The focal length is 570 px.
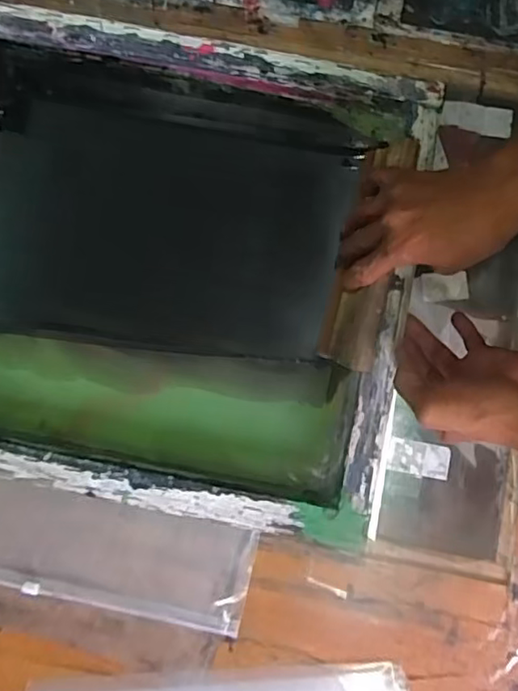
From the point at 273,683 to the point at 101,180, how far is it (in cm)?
45.0

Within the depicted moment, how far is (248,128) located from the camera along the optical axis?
531 millimetres

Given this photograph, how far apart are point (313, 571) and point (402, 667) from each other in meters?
0.100

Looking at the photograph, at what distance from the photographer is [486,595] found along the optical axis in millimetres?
507

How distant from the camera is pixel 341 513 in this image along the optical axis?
1.587 ft

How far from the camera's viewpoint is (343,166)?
1.700ft

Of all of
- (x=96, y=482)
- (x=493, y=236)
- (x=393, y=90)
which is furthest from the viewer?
(x=96, y=482)

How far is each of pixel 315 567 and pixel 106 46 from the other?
49.4 centimetres

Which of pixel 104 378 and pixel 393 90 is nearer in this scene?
pixel 393 90

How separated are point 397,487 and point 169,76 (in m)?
0.438

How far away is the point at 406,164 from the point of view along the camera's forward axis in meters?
0.427

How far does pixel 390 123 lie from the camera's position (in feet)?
1.655

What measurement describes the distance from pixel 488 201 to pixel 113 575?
431mm

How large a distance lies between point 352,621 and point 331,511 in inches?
4.11

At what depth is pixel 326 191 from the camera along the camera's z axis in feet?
1.706

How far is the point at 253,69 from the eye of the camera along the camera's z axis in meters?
0.492

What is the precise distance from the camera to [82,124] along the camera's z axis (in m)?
0.558

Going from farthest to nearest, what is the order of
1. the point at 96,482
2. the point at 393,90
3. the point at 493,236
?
the point at 96,482 → the point at 393,90 → the point at 493,236

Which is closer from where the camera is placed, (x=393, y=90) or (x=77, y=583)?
(x=393, y=90)

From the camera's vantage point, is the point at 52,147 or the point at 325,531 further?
the point at 52,147

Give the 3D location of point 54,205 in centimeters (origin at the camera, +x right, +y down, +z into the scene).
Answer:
(-18.5, -13.7, 56.3)

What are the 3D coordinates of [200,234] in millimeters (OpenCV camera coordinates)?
(-51, -107, 540)

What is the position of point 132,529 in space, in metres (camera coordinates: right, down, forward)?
(-0.098, 0.143, 0.564)
